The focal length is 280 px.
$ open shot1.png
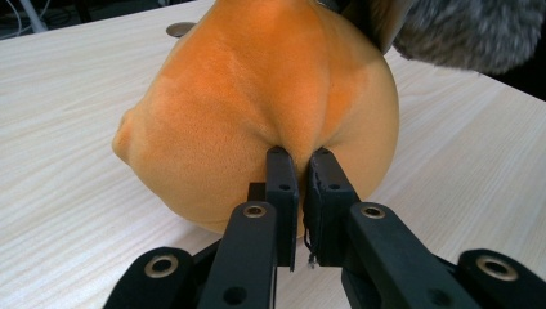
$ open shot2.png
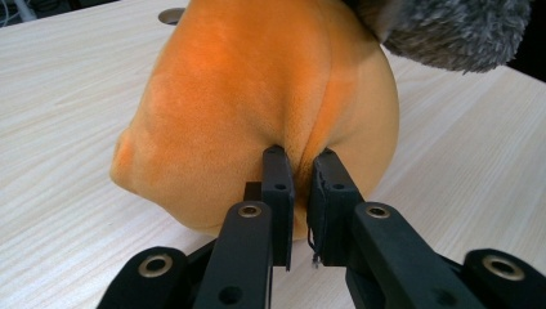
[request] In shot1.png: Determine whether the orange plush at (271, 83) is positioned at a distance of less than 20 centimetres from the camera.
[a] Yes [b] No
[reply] a
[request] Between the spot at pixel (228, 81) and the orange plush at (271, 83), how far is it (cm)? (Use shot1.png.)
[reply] 1.5 centimetres.
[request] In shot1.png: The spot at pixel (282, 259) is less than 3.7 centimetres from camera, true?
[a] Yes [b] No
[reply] b
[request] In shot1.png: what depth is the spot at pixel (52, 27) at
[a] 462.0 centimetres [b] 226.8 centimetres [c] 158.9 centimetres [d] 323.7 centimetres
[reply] c
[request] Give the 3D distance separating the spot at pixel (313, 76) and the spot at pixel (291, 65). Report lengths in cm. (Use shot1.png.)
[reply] 1.0 centimetres.
